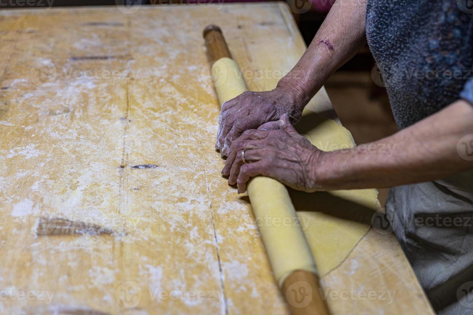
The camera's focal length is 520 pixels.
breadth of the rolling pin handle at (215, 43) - 4.7 cm.
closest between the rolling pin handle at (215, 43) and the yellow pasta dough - The yellow pasta dough.
